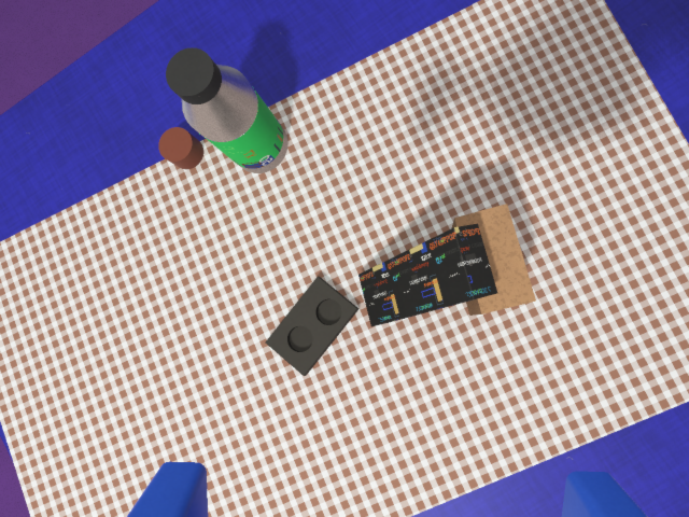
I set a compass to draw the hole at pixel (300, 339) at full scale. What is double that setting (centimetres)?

around 2 cm

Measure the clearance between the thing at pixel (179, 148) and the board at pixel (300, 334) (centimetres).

around 14 cm

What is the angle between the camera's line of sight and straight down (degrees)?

around 11°

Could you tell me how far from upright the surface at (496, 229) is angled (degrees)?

around 90°

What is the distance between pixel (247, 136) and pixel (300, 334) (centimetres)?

around 16 cm

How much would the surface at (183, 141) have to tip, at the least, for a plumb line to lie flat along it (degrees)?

around 90°

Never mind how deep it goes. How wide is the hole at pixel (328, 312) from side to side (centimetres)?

around 2 cm

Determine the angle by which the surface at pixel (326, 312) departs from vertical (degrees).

around 90°

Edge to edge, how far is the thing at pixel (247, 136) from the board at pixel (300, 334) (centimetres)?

around 10 cm

